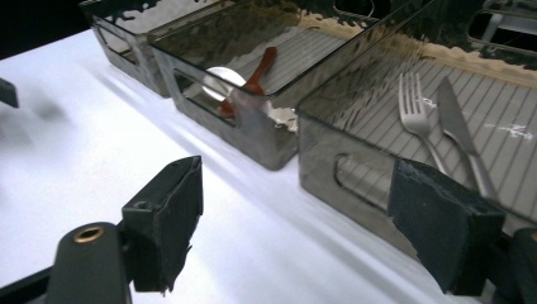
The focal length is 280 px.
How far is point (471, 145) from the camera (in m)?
0.23
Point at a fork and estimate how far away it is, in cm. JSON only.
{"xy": [414, 120], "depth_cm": 25.6}
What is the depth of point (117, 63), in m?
0.37
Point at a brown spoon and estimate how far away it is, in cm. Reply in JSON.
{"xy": [226, 113], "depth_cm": 23.2}
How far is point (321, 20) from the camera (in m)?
0.40
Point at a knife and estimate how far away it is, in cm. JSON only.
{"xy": [452, 119], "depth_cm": 25.3}
